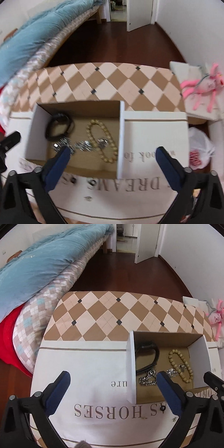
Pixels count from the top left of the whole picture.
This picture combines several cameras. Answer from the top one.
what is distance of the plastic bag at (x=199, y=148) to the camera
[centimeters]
43.1 centimeters.
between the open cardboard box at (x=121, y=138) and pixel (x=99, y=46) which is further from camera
Pixel (x=99, y=46).
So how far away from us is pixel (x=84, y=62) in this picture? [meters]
1.008 meters.
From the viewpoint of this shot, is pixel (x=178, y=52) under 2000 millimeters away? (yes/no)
Yes.
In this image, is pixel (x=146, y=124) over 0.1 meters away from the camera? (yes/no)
Yes.
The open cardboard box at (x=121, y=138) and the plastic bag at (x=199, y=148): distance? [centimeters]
59.6 centimeters.
